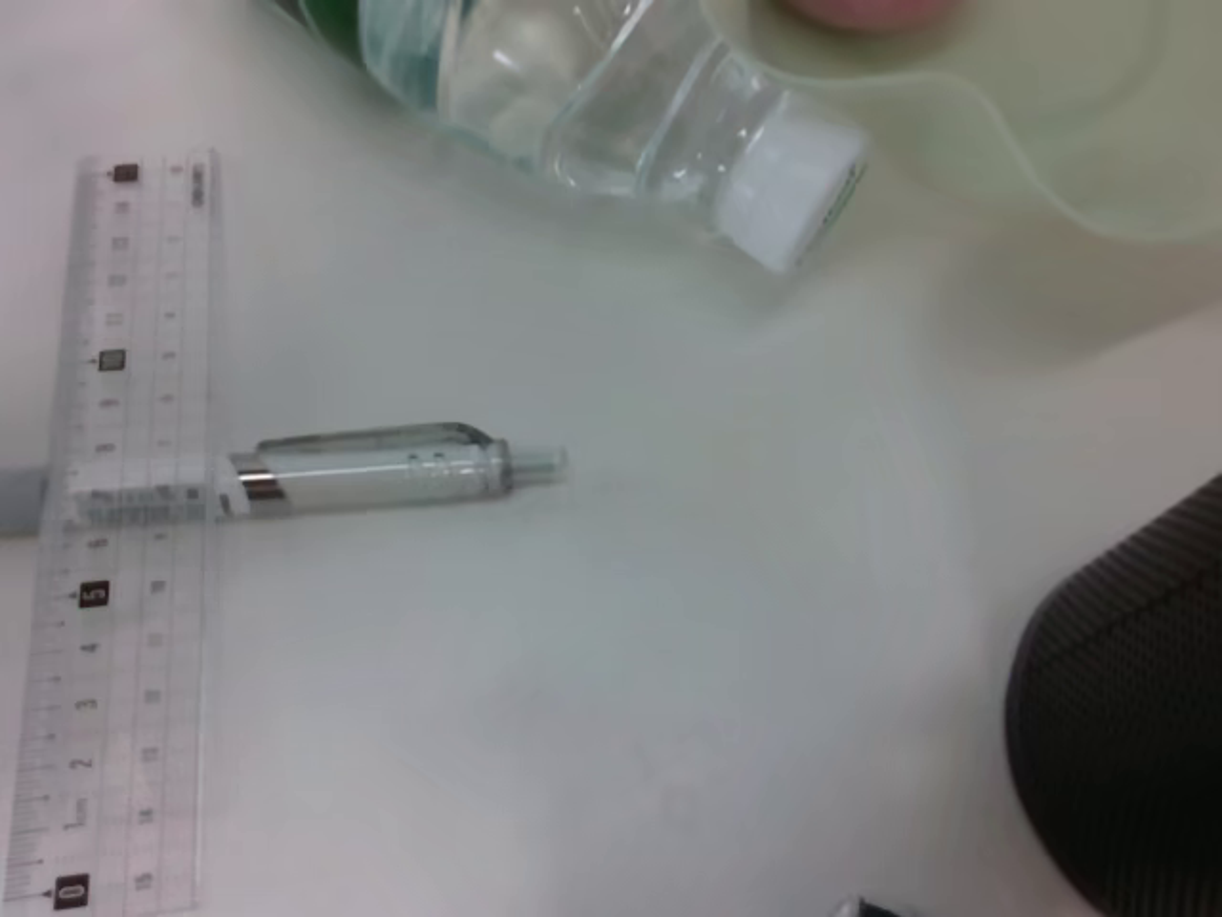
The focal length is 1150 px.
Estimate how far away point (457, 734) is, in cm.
21.3
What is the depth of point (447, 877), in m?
0.20
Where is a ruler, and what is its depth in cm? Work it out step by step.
Location: (117, 533)
Edge pixels: (41, 530), (216, 540)
Apparent size = √((216 - 41)² + (540 - 530)²) = 175 px
True size ≈ 3.2 cm
Depth = focal length × true size / apparent size = 1150 × 3.2 / 175 = 21.0 cm
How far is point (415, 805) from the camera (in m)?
0.21
